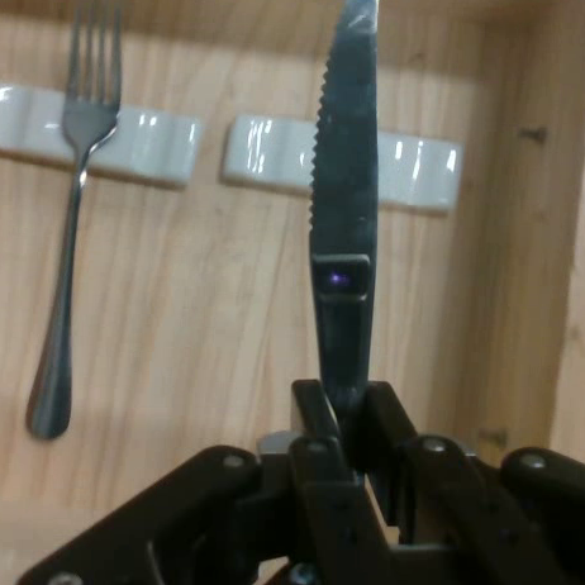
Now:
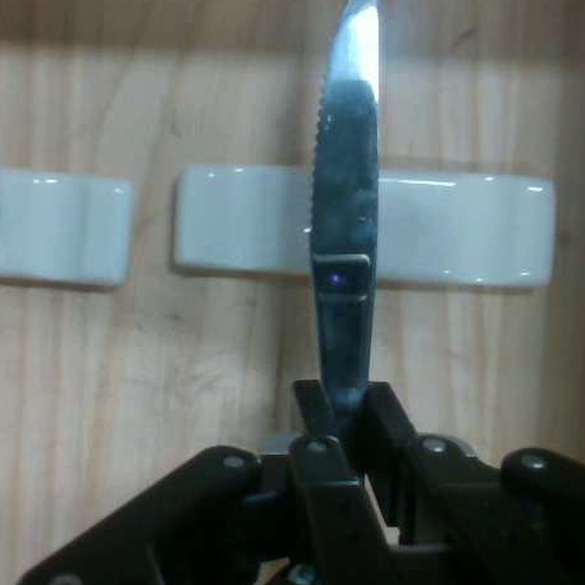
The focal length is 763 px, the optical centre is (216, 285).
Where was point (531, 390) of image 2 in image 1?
[441, 280]
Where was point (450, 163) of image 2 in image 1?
[401, 131]
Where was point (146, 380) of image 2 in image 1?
[195, 248]
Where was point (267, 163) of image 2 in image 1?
[289, 118]
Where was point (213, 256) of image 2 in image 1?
[247, 173]
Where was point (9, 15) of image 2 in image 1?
[138, 16]
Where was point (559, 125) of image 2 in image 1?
[471, 117]
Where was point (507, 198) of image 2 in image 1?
[435, 156]
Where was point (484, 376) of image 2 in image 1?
[412, 268]
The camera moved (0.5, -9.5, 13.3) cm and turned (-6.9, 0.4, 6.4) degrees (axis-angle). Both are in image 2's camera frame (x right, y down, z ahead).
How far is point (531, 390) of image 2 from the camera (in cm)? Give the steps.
Match in image 1: (441, 280)
Lens distortion: small
Corrected for the turn = (441, 280) rotated by (6.9, -0.4, -6.4) degrees = (430, 163)
Parallax in y = 163 - 390 = -227 px
Pixels from centre = 163 - 285 = -122 px
Depth = (focal length × move down - pixels from centre × move ahead) / parallax = (763 × (-9.5) - (-122) × 13.3) / (-227) = (-7248.5 - (-1622.6)) / (-227) = -5625.9 / (-227) = 24.8 cm
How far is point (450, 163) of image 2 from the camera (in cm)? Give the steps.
Match in image 1: (401, 131)
Lens distortion: small
Corrected for the turn = (401, 131) rotated by (6.9, -0.4, -6.4) degrees = (377, 13)
Parallax in y = 13 - 163 = -150 px
Pixels from centre = 13 - 285 = -272 px
Depth = (focal length × move down - pixels from centre × move ahead) / parallax = (763 × (-9.5) - (-272) × 13.3) / (-150) = (-7248.5 - (-3617.6)) / (-150) = -3630.9 / (-150) = 24.2 cm
